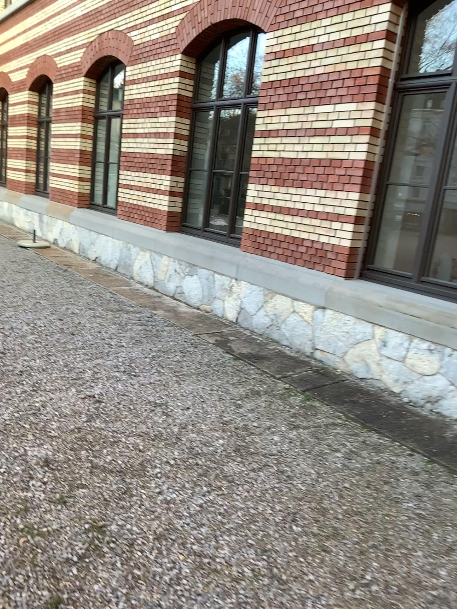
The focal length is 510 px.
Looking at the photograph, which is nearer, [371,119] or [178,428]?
[178,428]

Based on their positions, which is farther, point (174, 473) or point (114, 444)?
point (114, 444)

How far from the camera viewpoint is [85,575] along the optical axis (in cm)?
200

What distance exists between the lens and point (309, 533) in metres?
2.41

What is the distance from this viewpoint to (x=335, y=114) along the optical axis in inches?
184

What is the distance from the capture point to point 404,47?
4.36m

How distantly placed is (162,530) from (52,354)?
2376mm

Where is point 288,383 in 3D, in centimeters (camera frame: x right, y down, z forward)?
(51, 71, 424)

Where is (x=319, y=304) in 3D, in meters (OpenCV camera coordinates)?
(0.88, 0.06, 4.85)

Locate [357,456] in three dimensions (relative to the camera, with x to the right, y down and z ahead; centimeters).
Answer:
(81, 99, 315)

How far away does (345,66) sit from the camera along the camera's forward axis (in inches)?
180

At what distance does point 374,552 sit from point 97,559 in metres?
1.24

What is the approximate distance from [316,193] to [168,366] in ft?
7.15

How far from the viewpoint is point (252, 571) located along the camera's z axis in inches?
83.9

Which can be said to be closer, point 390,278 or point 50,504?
point 50,504

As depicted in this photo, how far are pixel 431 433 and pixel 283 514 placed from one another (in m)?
1.53

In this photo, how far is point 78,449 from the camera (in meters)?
2.87

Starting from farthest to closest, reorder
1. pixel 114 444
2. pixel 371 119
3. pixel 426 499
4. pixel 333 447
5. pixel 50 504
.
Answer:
pixel 371 119
pixel 333 447
pixel 114 444
pixel 426 499
pixel 50 504

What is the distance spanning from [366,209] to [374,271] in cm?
60

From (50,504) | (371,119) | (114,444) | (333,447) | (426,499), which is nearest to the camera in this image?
(50,504)

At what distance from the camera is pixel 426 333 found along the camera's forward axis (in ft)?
13.1

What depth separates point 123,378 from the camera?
3.95 m

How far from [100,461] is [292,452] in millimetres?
1164
